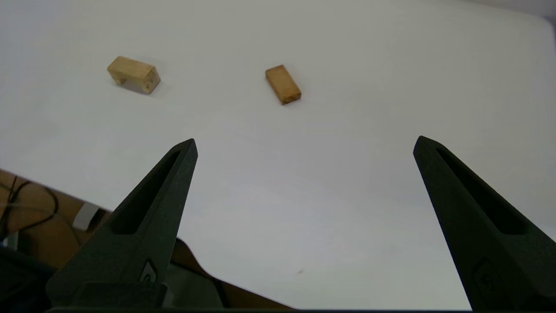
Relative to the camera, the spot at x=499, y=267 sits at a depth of 2.9 in.
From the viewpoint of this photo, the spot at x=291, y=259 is 10.8 in away.
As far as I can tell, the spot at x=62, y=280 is 2.5 in from the camera.
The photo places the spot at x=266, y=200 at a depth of 12.0 in.
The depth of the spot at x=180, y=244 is 11.4 in.
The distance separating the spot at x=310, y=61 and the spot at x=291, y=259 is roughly 11.0 in.
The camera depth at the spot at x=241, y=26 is 17.9 in.
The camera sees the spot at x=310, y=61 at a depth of 16.3 in.
